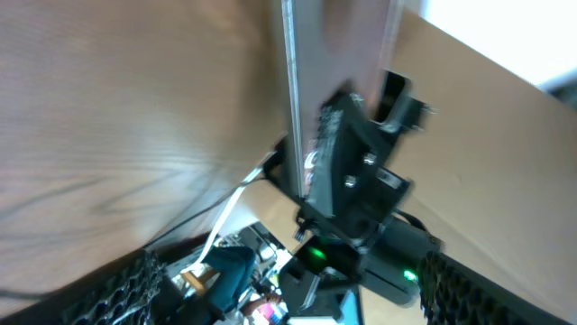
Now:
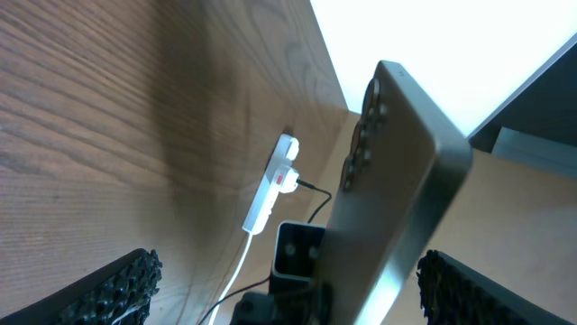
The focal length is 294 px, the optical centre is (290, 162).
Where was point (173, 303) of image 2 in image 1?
[207, 170]
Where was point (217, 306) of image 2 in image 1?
[242, 186]
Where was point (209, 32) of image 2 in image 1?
out of view
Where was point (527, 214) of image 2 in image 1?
out of view
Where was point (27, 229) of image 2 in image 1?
[74, 22]
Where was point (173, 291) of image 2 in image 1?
[209, 158]
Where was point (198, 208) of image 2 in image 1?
[254, 75]
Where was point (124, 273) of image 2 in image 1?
on the gripper
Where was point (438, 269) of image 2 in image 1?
on the gripper
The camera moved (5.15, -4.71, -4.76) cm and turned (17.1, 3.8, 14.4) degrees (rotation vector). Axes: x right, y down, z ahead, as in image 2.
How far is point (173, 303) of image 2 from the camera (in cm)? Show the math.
Same point in image 1: (207, 170)
Lens distortion: small
Without the rotation = (207, 170) rotated by (-17.1, -3.8, -14.4) degrees = (196, 287)
Disparity in x = 196 - 173 = 23 px
Pixels from centre = 196 - 290 = -94 px
Depth = (focal length · move right - pixels from centre · move ahead) / disparity = (294 · 5.15 - (-94) · (-4.76)) / 23 = (1514.1 - 447.44) / 23 = 1066.66 / 23 = 46.4 cm
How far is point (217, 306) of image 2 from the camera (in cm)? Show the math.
Same point in image 1: (242, 186)
Lens distortion: small
Without the rotation = (242, 186) rotated by (-17.1, -3.8, -14.4) degrees = (237, 295)
Disparity in x = 237 - 217 = 20 px
Pixels from centre = 237 - 290 = -53 px
Depth = (focal length · move right - pixels from centre · move ahead) / disparity = (294 · 5.15 - (-53) · (-4.76)) / 20 = (1514.1 - 252.28) / 20 = 1261.82 / 20 = 63.1 cm
